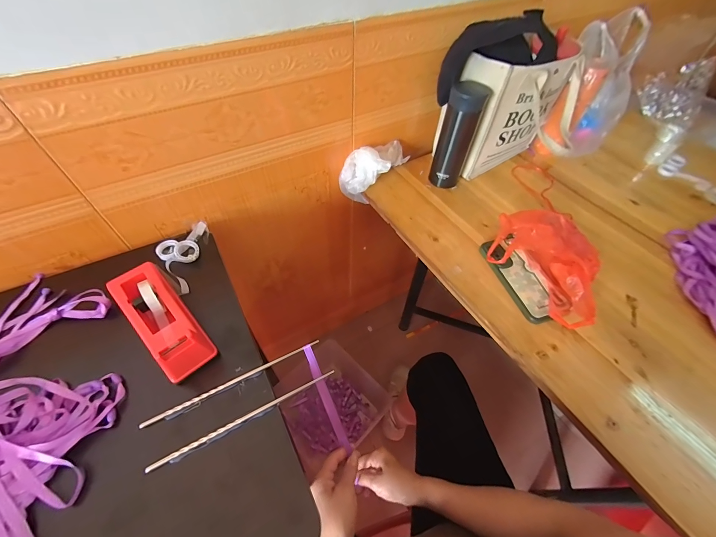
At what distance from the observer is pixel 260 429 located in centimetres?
35.9

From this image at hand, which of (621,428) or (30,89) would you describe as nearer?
(30,89)

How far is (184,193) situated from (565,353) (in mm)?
658

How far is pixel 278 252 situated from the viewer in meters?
0.748

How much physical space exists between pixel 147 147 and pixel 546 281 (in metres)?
0.652

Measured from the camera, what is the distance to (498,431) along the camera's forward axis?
43.18 inches

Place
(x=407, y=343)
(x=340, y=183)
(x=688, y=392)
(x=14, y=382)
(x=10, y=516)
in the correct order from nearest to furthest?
(x=10, y=516)
(x=14, y=382)
(x=688, y=392)
(x=340, y=183)
(x=407, y=343)

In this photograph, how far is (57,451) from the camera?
331 mm

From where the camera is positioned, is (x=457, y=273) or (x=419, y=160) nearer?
(x=457, y=273)

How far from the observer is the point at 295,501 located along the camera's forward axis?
0.324 m

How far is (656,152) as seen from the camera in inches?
28.72

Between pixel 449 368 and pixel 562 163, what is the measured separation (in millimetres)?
553

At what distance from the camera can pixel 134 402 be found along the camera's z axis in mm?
383

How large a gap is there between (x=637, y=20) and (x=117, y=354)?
4.037 ft

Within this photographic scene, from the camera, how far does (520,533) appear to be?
1.201ft

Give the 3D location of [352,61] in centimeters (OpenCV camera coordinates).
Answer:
(-0.9, -34.8, 51.7)

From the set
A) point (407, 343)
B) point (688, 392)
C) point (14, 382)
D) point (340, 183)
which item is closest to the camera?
point (14, 382)

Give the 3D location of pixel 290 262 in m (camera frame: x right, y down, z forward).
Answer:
(-0.179, -0.017, 0.809)

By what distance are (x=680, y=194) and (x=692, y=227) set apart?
0.124 meters

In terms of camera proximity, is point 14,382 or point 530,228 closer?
point 14,382

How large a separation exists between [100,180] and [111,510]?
416 mm

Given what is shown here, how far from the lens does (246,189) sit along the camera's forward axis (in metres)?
0.578

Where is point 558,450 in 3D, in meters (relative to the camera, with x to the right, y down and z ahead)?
(0.549, 0.499, 0.843)
